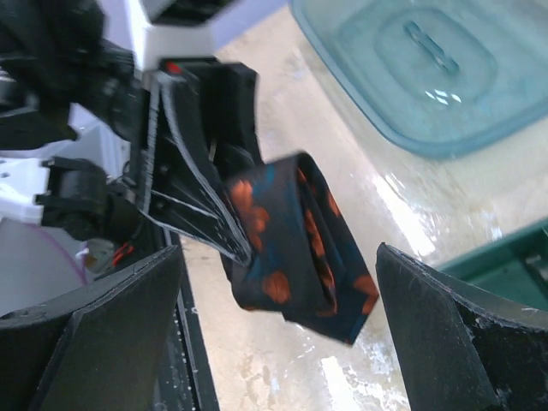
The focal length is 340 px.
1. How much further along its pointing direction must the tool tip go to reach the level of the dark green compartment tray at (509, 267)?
7.7cm
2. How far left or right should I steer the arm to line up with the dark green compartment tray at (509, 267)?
21.4cm to the right
